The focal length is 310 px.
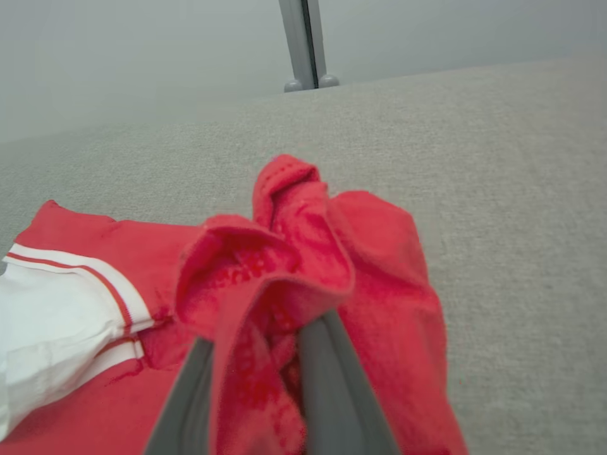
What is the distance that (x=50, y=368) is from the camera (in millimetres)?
135

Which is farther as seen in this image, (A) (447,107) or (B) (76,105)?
(B) (76,105)

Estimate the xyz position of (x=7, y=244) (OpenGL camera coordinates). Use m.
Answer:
(-0.264, -0.016, -0.246)

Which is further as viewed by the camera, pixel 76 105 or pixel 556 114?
pixel 76 105

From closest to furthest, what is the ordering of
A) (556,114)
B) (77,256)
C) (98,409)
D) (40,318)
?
(98,409), (40,318), (77,256), (556,114)

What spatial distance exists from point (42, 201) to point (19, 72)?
643 millimetres

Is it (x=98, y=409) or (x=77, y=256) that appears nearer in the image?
(x=98, y=409)

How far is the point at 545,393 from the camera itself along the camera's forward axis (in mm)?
132

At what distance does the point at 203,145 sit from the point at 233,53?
15.12 inches

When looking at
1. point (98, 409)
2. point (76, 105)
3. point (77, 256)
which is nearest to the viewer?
point (98, 409)

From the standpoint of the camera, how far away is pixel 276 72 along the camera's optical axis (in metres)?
0.598

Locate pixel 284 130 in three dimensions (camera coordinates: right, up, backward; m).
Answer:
(-0.018, 0.090, -0.283)

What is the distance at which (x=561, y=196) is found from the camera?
0.190 meters

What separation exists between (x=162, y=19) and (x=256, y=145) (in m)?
0.462

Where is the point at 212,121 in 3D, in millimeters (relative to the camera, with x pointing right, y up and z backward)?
(-101, 118, -331)

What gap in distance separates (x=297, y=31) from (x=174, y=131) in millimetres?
352

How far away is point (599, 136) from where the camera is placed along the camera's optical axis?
0.715ft

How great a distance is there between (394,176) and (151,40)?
601 mm

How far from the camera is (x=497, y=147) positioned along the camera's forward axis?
0.224m

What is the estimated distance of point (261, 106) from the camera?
0.335 meters

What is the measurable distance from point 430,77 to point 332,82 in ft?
1.016

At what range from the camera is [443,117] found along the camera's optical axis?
258 mm

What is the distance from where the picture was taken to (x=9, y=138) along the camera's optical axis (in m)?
0.816
